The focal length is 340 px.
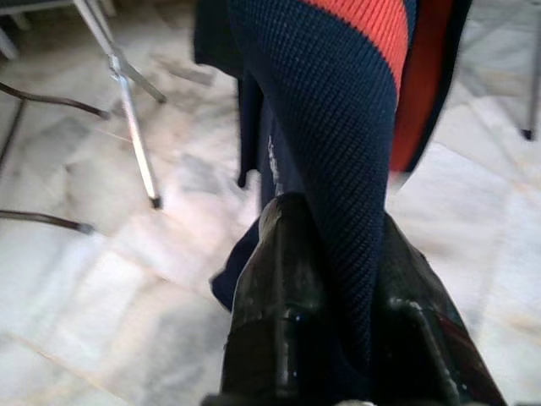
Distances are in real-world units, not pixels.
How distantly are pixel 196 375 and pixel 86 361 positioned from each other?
0.828ft

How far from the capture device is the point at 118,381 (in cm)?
71.7

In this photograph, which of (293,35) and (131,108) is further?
(131,108)

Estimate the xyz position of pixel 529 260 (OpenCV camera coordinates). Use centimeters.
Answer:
(62.0, 15.0, 81.3)

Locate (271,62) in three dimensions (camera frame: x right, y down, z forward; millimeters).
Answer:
(0, -24, 61)

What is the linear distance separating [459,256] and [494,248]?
0.092 m

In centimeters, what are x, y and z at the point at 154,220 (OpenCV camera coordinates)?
(-31.9, 6.1, 92.8)

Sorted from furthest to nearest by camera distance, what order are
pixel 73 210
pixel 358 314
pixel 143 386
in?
pixel 73 210 → pixel 143 386 → pixel 358 314

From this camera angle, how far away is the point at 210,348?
74.4 centimetres

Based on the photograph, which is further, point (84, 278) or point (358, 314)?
point (84, 278)

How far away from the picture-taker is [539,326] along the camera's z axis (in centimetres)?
73.6

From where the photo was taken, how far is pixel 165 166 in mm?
1037

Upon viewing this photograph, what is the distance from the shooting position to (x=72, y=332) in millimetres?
782

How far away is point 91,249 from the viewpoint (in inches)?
34.99

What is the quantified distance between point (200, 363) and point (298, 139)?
0.776 meters

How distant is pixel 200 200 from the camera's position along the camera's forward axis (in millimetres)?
955

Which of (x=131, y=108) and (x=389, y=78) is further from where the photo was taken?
(x=131, y=108)

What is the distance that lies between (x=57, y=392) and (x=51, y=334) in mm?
129

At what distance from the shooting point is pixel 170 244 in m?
0.885

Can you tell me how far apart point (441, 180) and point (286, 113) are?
998mm

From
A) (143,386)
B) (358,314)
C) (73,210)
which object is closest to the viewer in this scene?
(358,314)

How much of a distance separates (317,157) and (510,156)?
1149mm

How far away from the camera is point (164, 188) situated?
987 mm
